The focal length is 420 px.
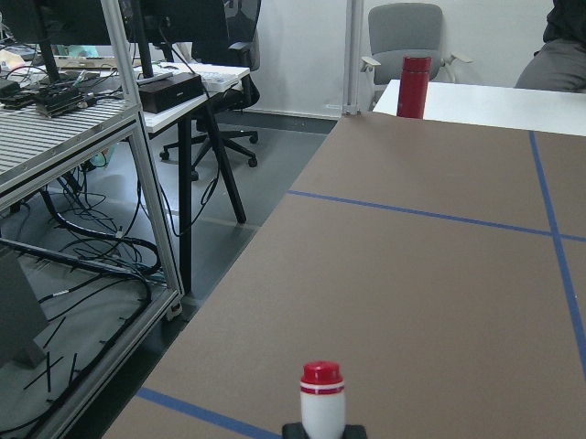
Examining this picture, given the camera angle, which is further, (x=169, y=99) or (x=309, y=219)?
(x=169, y=99)

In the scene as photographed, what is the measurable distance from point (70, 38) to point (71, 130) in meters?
0.788

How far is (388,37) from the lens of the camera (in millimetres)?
2381

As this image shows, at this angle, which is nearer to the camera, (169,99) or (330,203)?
(330,203)

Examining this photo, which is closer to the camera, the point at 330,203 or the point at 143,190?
the point at 330,203

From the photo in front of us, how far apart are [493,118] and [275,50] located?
191.5 cm

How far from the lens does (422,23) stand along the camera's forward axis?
2.334m

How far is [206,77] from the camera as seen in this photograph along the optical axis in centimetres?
154.9

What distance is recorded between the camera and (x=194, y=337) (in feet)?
1.503

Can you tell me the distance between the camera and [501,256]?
21.82 inches

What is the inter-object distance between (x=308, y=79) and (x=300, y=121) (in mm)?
302

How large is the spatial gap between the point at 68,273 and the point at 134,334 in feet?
1.547

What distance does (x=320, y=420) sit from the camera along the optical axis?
149mm

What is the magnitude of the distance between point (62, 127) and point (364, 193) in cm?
80.7

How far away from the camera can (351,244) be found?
1.915ft

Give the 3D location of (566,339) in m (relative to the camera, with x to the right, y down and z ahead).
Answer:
(0.285, 0.124, 0.441)

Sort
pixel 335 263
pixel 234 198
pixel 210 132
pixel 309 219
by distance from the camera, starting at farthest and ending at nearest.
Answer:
pixel 234 198
pixel 210 132
pixel 309 219
pixel 335 263

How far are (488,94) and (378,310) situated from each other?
1183 millimetres

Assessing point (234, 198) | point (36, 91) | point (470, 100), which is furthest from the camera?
point (234, 198)

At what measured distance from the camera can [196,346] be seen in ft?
1.469

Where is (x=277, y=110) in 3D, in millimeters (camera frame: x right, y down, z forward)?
(-109, -793, 3031)

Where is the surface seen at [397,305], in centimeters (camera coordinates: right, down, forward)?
(12.0, 9.7, 48.8)

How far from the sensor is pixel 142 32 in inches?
56.03
